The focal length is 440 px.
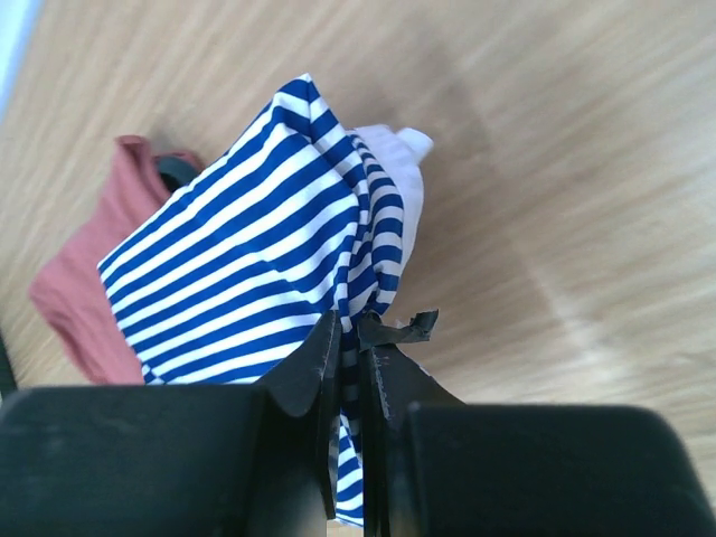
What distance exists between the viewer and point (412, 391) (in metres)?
0.080

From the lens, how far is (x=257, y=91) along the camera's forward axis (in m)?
0.272

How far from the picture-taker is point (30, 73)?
15.94 inches

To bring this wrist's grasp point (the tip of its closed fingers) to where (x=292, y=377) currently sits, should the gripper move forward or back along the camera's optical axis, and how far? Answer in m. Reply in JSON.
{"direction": "back", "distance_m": 0.063}

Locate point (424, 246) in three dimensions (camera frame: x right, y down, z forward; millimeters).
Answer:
(35, -12, 240)

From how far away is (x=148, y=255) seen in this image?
0.187 m

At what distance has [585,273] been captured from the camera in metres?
0.200

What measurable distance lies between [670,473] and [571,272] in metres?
0.190

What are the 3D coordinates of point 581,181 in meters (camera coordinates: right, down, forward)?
(0.098, -0.038, 0.192)

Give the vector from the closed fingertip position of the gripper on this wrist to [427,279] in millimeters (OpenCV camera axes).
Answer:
(41, -12, 94)

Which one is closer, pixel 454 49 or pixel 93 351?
pixel 454 49

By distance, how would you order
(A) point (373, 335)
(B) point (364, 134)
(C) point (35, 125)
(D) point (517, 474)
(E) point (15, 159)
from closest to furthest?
(D) point (517, 474), (A) point (373, 335), (B) point (364, 134), (C) point (35, 125), (E) point (15, 159)

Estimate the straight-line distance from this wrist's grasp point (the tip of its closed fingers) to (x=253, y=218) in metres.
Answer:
0.049

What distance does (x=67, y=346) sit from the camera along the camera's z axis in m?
0.433

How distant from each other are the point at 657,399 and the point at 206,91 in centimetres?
31.4

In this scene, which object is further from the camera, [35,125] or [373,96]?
[35,125]

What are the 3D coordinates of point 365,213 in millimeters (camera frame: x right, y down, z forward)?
(2, -17, 135)

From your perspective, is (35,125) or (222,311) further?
(35,125)

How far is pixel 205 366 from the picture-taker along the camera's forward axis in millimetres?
184

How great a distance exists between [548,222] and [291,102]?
0.130 metres

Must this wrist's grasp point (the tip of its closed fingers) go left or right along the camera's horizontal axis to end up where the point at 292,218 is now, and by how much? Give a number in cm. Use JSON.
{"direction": "left", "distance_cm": 1.9}

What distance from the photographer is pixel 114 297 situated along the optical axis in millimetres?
205

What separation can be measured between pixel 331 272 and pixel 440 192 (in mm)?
106

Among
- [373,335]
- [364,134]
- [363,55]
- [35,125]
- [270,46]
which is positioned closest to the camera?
[373,335]

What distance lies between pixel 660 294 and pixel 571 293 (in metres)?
0.035

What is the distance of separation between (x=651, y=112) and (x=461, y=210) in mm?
89

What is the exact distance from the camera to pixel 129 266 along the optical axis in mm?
195
